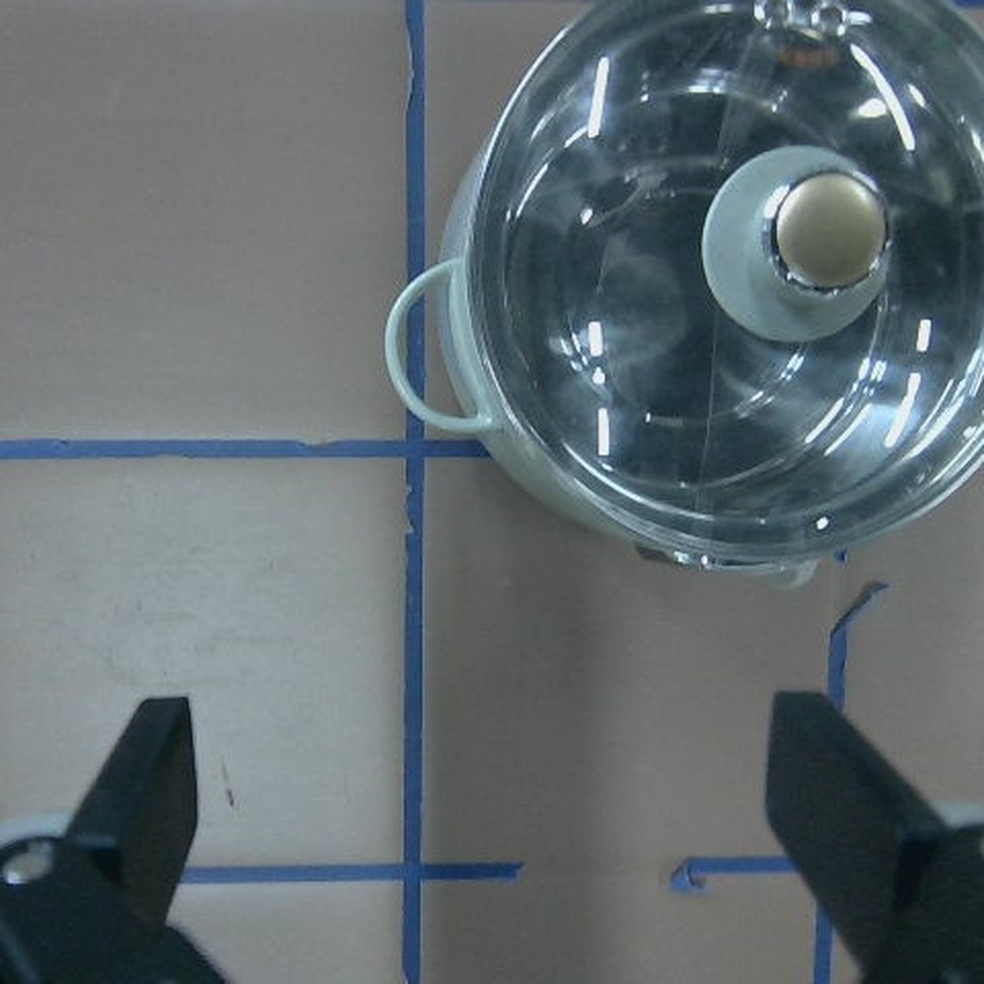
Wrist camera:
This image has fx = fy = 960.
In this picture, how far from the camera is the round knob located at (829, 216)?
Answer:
0.322 meters
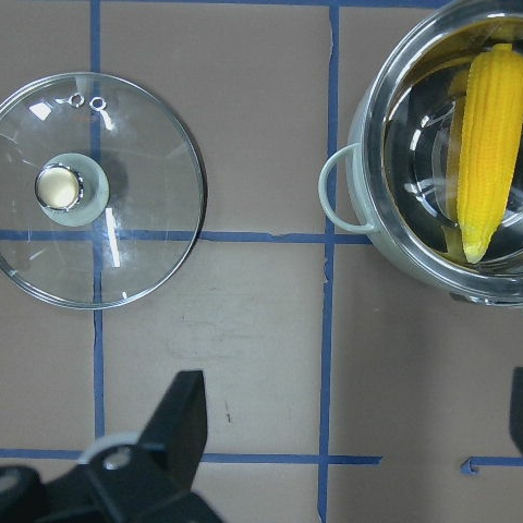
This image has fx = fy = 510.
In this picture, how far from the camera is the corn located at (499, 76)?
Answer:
0.424 meters
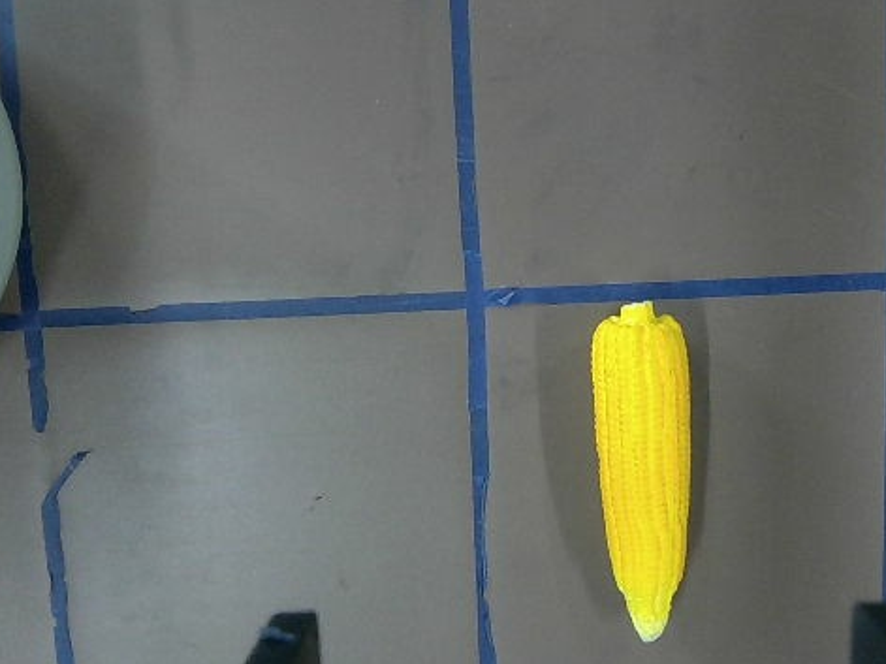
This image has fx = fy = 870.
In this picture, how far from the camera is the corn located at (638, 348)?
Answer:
0.447 meters
